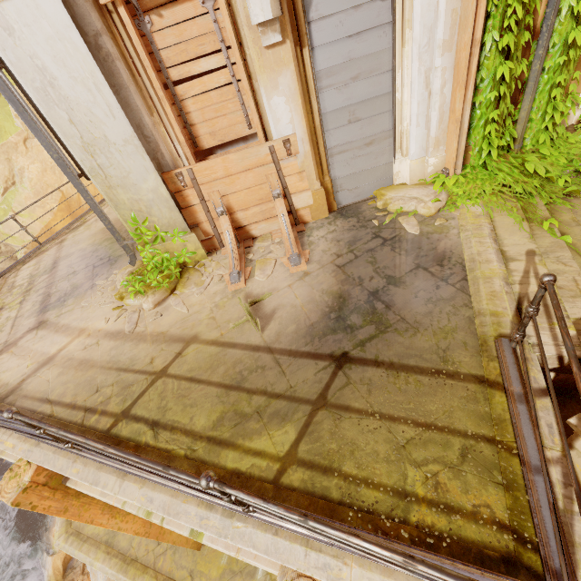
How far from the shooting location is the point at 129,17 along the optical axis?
141 inches

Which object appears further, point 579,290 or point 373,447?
point 579,290

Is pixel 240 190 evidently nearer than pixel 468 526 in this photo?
No

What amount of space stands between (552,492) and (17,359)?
698 cm

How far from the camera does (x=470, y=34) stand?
12.5 ft

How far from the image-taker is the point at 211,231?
18.0ft

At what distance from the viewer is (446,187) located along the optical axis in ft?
16.6

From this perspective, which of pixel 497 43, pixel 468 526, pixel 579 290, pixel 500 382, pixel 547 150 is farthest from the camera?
pixel 547 150

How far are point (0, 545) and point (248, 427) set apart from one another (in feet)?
52.9

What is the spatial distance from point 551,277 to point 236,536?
3213 mm

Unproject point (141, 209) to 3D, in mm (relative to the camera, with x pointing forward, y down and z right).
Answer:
(4828, -1350, -2482)

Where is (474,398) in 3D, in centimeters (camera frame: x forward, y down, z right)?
(270, 100, 171)

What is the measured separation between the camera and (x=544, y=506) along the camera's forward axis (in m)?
2.00

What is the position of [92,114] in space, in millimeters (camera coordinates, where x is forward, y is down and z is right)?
(3908, -2363, -2669)

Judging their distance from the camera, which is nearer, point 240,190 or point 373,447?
point 373,447

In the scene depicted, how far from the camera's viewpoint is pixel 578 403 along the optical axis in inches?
115

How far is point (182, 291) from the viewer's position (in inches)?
198

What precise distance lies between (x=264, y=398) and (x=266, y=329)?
3.24 ft

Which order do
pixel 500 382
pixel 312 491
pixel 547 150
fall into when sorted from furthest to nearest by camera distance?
pixel 547 150, pixel 500 382, pixel 312 491

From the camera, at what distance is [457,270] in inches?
152

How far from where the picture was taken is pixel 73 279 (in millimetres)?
6395

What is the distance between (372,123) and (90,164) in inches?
176

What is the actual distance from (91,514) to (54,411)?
1936 mm
